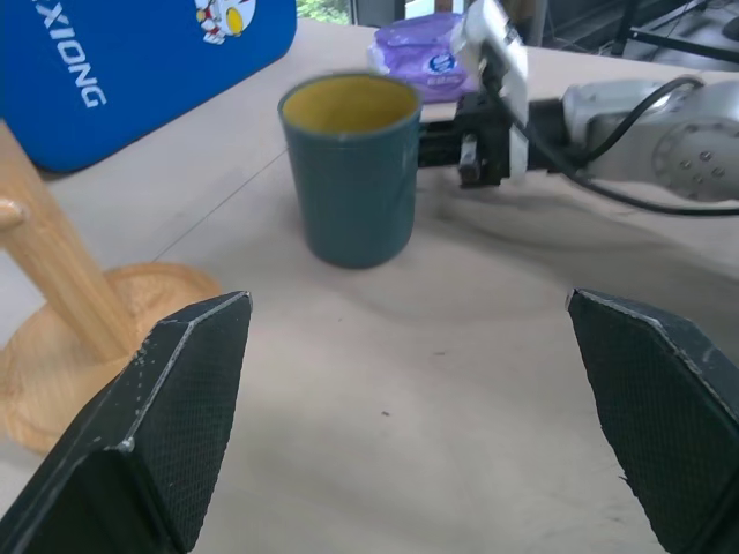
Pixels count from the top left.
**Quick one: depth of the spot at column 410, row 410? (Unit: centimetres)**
21.7 cm

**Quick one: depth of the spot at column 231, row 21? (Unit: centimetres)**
46.6 cm

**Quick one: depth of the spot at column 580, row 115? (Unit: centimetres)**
26.6 cm

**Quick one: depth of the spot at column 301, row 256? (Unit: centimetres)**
30.3 cm

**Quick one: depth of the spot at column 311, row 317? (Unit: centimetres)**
26.3 cm

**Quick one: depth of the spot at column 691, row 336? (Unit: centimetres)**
7.0 cm

